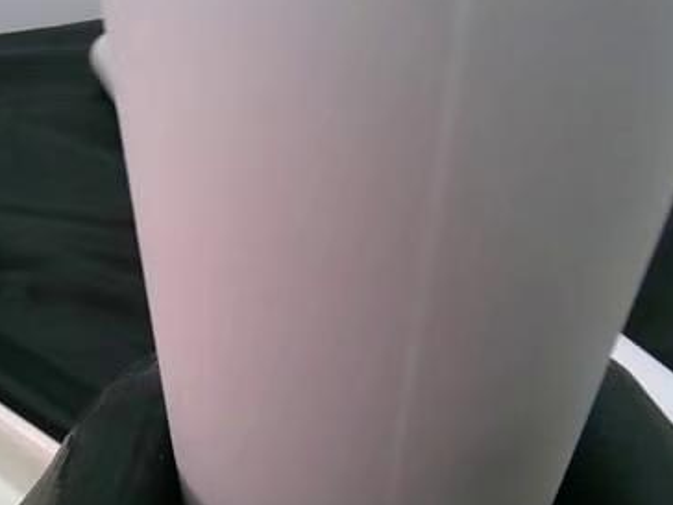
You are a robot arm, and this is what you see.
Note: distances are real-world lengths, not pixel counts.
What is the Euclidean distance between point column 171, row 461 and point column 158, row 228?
2.2 centimeters
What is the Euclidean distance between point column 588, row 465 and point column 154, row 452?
3.7 centimeters
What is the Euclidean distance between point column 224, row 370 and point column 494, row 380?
1.9 centimeters
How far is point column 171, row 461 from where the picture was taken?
6.3 centimeters
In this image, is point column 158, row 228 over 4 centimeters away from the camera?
yes
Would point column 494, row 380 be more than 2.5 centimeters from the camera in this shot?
yes
